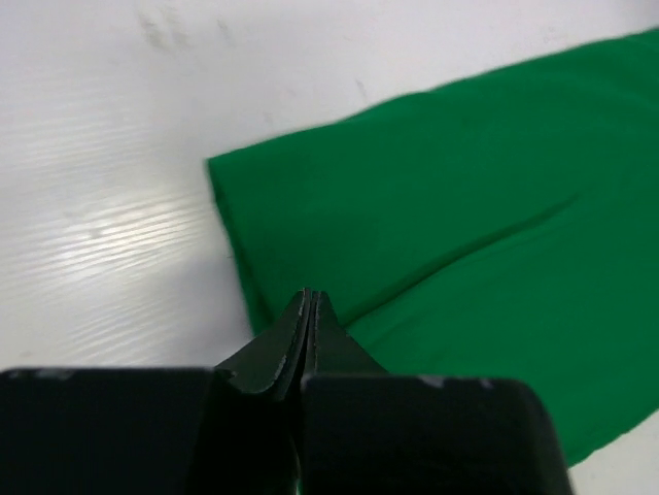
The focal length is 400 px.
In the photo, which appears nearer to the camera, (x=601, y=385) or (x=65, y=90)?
(x=65, y=90)

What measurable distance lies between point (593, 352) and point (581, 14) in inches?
10.22

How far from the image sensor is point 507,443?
3.0cm

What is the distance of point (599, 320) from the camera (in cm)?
30.8

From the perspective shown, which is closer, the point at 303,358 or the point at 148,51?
the point at 303,358

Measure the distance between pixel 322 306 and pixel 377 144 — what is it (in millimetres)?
151

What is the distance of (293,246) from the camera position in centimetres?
23.0

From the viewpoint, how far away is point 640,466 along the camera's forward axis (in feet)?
1.064

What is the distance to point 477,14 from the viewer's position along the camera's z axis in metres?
0.277

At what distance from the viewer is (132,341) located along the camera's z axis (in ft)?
0.681

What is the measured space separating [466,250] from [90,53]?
0.800 ft

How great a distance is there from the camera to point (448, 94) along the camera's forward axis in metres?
0.263

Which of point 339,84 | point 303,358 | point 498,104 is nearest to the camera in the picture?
point 303,358

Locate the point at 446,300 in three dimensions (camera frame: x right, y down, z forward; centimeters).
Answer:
(7.7, 3.3, 26.3)

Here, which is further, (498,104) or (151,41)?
(498,104)

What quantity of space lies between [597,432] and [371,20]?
343 millimetres

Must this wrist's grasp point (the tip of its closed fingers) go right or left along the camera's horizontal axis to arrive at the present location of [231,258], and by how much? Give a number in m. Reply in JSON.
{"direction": "left", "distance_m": 0.048}

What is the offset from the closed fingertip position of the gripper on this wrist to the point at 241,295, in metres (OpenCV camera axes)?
(-0.042, 0.008, 0.076)

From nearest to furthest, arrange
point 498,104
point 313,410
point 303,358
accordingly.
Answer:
point 313,410 → point 303,358 → point 498,104

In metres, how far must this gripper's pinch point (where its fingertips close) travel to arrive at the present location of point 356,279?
0.097

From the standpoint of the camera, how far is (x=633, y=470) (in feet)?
1.056

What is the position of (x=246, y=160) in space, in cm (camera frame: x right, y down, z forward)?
(-4.3, -4.8, 21.4)

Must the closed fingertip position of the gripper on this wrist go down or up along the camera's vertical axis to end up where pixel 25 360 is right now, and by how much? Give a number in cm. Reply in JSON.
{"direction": "down", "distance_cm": 3.5}

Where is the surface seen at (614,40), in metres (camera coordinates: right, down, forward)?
(0.222, -0.162, 0.309)

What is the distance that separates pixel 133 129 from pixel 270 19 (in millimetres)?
101

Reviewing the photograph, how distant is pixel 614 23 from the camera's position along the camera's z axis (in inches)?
12.52

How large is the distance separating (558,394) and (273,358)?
0.957 feet
